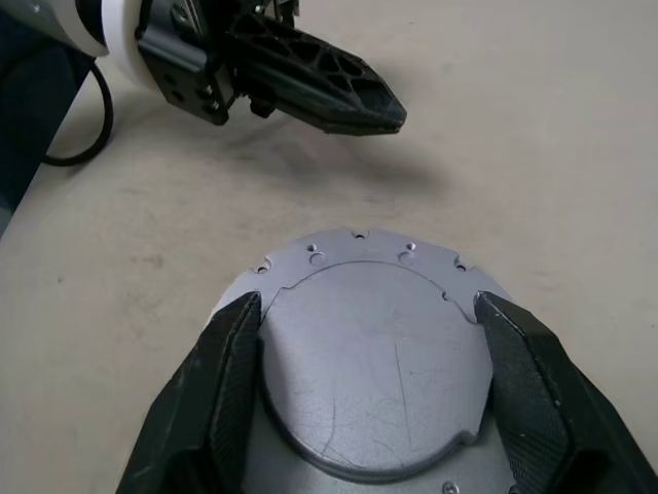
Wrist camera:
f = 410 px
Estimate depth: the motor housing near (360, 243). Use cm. 12.2
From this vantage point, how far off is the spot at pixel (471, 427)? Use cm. 8.2
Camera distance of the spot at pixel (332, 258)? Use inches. 4.6
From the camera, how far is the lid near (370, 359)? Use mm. 94
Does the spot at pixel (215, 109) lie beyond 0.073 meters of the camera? Yes
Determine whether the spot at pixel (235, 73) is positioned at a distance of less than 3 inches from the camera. No
